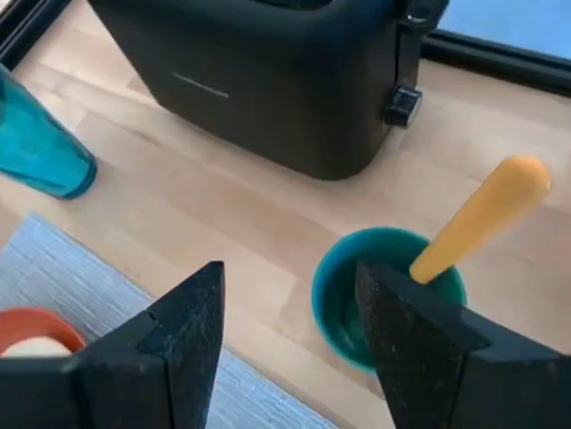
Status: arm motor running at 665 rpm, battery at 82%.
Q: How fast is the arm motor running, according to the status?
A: The arm motor is running at 665 rpm.
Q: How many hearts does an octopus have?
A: Three hearts
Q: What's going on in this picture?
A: Two dark gripper fingers hover over a light wooden surface, near a green-teal cup holding something with an orange-yellow handle, with a black toaster-like appliance, a teal tumbler and a reddish bowl around them.
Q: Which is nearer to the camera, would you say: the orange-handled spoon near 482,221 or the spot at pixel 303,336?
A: The orange-handled spoon near 482,221
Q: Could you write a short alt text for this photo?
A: A robot gripper reaches over a wooden surface with a teal cup, a black appliance and a blue-grey mat.
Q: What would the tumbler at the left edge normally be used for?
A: It would normally be used for holding a drink.
